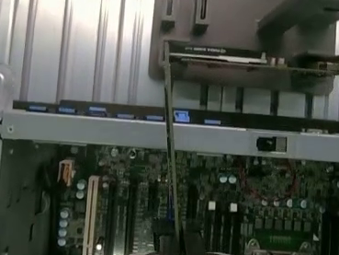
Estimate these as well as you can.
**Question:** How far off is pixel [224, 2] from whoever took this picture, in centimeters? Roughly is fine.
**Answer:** Around 40 centimeters

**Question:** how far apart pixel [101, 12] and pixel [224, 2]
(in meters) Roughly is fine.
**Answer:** Around 0.14 meters

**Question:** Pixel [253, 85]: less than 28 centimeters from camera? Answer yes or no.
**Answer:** No

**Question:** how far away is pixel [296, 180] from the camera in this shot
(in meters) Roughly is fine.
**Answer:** Around 0.39 meters

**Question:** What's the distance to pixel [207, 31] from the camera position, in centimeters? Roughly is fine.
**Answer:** Around 39 centimeters

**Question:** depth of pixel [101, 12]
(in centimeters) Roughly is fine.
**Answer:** Around 39 centimeters

